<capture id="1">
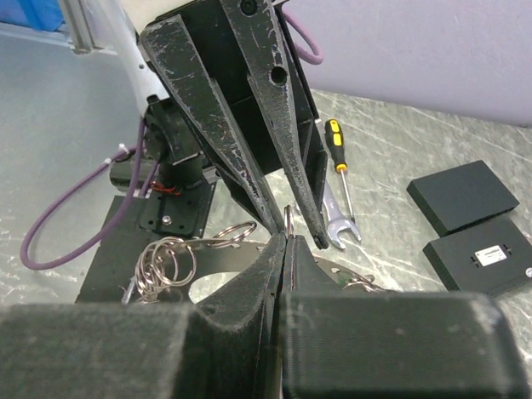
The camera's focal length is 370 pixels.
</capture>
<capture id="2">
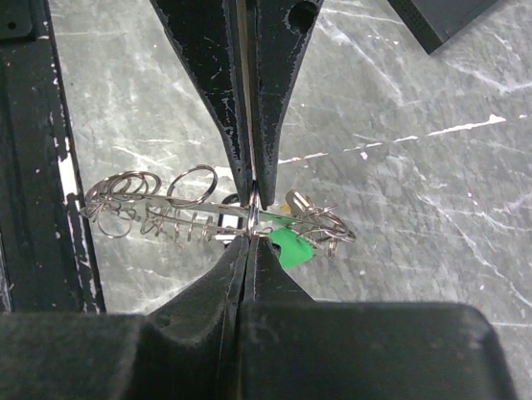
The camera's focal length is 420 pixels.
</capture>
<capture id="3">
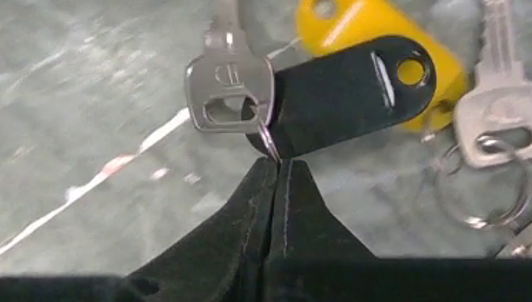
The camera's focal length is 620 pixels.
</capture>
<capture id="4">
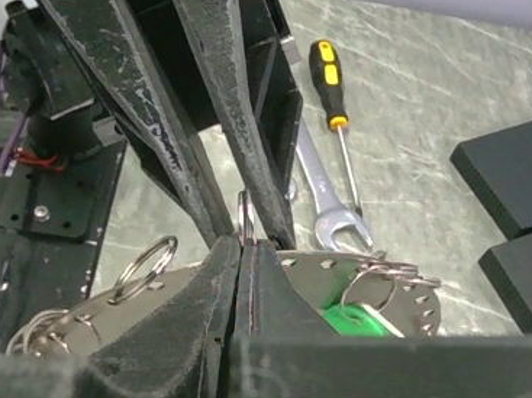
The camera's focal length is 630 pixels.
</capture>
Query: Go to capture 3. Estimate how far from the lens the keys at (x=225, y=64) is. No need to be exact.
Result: 15 centimetres
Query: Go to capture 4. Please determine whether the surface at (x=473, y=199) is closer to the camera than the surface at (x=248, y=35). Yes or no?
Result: no
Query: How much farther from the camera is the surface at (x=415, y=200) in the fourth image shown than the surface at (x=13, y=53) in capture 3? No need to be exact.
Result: 40 centimetres
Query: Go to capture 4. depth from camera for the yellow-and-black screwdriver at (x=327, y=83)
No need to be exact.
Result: 61 centimetres
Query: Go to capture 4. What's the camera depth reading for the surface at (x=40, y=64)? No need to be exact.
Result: 41 centimetres
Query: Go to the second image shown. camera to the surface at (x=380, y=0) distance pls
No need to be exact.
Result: 43 centimetres
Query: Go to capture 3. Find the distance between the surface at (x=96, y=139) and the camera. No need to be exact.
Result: 17 centimetres
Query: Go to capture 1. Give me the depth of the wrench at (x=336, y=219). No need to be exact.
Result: 53 centimetres
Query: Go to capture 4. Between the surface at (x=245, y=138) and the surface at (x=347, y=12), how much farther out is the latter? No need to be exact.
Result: 54 centimetres
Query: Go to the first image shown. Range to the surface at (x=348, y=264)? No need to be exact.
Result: 50 centimetres
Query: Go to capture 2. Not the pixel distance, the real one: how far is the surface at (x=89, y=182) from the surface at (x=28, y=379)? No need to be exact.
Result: 34 centimetres
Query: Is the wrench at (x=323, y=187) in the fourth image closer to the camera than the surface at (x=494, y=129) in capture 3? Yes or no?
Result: no
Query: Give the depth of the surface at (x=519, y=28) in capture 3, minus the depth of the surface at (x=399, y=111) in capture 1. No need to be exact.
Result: -56 centimetres
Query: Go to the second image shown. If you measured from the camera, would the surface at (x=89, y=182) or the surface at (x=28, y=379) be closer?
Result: the surface at (x=28, y=379)
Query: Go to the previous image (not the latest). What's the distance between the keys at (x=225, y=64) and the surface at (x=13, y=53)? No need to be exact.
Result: 6 centimetres
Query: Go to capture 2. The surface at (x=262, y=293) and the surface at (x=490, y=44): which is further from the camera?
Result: the surface at (x=490, y=44)
